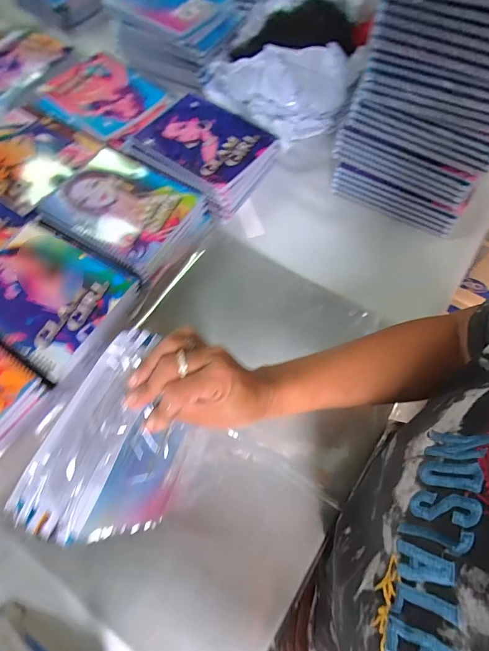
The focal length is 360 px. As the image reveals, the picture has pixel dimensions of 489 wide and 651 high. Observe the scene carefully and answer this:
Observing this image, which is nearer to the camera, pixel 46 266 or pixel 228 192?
pixel 46 266

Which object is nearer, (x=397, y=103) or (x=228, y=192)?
(x=397, y=103)

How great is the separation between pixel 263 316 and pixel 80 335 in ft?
0.824

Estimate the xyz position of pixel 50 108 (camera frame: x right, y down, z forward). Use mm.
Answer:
(-340, -381, 633)

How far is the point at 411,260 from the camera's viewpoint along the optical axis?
561mm

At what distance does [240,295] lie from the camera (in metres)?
0.541

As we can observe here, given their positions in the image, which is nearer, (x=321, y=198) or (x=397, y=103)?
(x=397, y=103)

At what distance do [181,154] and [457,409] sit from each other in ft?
1.730

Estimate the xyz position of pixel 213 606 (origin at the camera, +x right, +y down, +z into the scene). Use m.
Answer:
(-0.033, 0.303, 0.389)

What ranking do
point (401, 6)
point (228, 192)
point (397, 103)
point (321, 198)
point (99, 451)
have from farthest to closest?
point (321, 198) → point (228, 192) → point (397, 103) → point (401, 6) → point (99, 451)

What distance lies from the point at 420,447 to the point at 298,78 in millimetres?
550

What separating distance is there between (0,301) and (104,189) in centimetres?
21.7

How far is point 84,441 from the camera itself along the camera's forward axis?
0.895 feet

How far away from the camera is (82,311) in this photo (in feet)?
1.533

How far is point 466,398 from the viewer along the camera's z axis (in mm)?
257

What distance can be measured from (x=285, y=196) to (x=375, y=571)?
538 millimetres

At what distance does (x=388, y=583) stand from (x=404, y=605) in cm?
1.9

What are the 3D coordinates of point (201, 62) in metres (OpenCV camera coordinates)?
(-0.077, -0.478, 0.655)

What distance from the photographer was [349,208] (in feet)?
1.953

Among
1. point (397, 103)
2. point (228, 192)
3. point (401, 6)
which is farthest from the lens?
point (228, 192)

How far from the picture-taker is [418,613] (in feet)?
0.631

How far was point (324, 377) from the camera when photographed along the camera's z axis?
1.063 feet

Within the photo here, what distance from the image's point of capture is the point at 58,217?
0.534 meters
